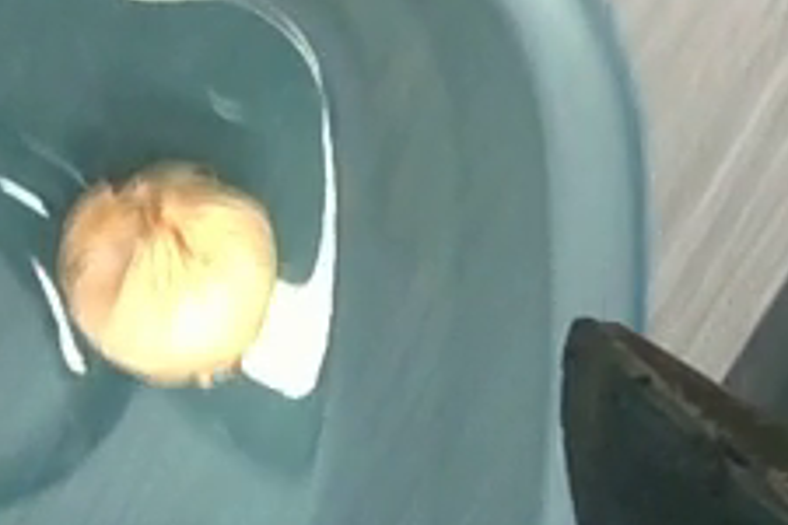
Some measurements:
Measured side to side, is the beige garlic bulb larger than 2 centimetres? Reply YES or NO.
YES
